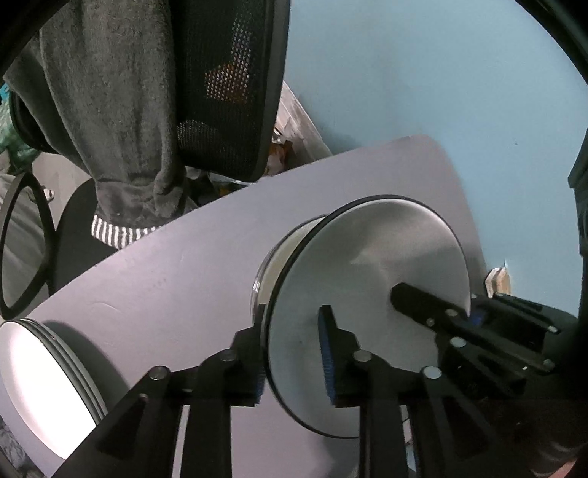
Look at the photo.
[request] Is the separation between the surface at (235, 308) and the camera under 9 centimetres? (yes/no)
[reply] No.
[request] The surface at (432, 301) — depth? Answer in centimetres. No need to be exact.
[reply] 11 centimetres.
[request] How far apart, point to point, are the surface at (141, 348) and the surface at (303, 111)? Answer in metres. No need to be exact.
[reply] 0.62 metres.
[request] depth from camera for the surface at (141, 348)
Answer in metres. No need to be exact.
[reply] 0.15 metres.
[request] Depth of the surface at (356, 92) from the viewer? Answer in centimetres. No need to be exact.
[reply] 37 centimetres.
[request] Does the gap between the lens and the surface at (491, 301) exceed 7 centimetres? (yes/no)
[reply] Yes.
